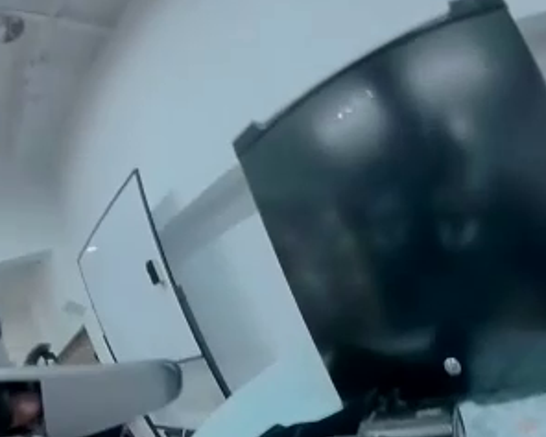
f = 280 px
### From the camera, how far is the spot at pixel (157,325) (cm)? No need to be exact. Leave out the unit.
135

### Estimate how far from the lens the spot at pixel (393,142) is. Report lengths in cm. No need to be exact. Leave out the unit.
30

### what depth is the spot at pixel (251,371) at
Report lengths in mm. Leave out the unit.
1403

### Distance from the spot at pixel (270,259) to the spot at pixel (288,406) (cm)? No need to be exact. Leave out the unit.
77

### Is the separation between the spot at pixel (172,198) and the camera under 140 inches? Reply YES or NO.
YES

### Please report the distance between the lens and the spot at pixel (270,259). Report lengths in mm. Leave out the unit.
1253

